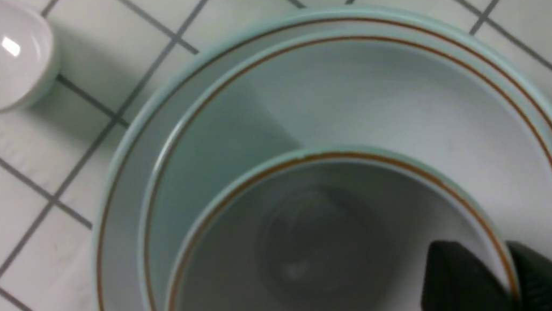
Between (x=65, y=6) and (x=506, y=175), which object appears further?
(x=65, y=6)

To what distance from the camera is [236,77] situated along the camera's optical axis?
17.6 cm

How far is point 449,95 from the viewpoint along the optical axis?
176 mm

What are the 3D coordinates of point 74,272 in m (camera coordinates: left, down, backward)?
(0.076, 0.044, -0.190)

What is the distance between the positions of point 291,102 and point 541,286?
4.31 inches

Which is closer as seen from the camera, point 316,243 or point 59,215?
point 316,243

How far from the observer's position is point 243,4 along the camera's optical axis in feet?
0.633

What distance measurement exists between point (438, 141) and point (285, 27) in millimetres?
71

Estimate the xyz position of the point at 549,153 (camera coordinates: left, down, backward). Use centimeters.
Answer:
(-9.8, -0.1, -17.2)

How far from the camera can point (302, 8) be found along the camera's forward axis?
178mm

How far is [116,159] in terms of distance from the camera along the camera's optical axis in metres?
0.184

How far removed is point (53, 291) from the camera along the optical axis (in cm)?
19.0

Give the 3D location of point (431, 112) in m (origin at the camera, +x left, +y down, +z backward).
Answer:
(-0.057, -0.016, -0.177)

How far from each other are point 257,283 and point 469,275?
81 millimetres

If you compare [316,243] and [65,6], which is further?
[65,6]

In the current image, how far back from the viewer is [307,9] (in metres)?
0.179

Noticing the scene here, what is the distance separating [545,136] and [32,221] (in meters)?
0.194

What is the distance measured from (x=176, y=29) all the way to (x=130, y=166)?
57 millimetres

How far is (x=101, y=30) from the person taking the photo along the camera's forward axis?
19.5cm

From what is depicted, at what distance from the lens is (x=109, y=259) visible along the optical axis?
0.178m

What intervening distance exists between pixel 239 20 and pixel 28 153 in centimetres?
9.6
